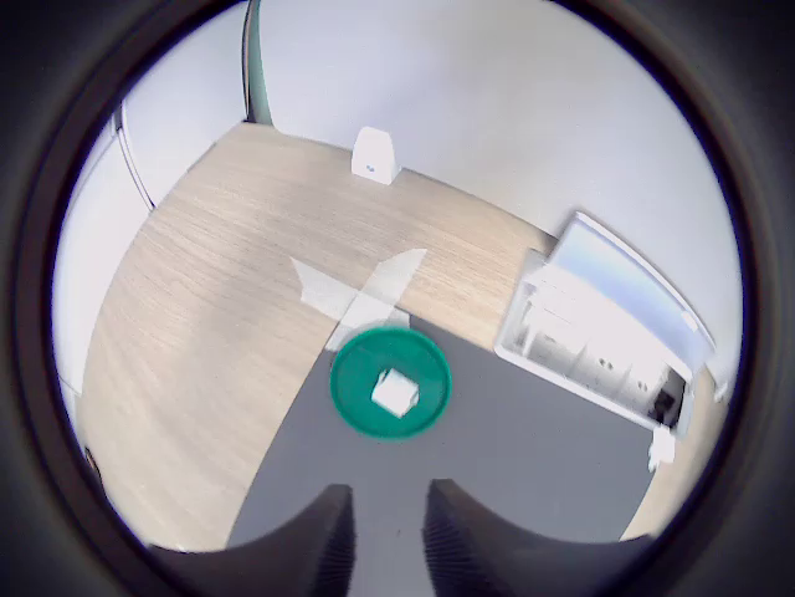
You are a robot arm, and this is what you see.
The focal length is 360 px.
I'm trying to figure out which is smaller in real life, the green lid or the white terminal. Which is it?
The white terminal.
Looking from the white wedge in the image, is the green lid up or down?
Down.
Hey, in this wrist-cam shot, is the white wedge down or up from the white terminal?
Up.
